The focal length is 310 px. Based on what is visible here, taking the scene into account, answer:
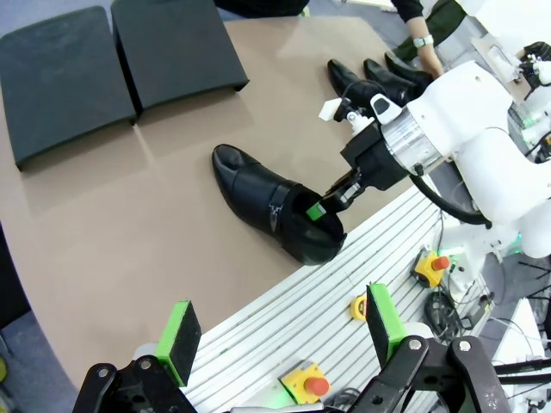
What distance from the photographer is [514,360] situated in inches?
31.74

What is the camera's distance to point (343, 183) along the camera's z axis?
0.427 m

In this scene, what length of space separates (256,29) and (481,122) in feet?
2.031

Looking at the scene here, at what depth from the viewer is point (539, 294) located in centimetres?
235.4

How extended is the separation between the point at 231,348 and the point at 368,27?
1.098m

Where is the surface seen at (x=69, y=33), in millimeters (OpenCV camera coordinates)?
(-353, -301, 385)

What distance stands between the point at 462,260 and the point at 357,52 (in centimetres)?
71.6

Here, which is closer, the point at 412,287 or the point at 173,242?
the point at 173,242

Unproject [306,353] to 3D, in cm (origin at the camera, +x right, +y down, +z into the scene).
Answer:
(6.6, 31.2, 63.9)

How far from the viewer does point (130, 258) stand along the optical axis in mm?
434

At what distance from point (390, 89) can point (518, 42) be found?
307.5 cm

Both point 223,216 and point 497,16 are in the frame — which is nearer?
point 223,216

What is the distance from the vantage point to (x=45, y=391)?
2.876ft

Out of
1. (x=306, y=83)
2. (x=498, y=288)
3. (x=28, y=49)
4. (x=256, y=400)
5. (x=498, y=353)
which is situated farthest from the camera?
(x=498, y=288)

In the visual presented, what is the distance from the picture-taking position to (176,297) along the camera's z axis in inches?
17.48

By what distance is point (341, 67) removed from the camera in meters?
0.738

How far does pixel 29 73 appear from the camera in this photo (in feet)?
1.144

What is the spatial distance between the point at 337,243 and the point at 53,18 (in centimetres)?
64.1

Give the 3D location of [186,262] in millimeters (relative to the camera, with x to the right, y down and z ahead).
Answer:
(-140, 80, 468)

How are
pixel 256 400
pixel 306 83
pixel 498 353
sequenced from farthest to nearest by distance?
1. pixel 498 353
2. pixel 306 83
3. pixel 256 400

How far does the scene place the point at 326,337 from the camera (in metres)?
0.669

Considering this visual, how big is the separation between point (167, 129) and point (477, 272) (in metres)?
0.941
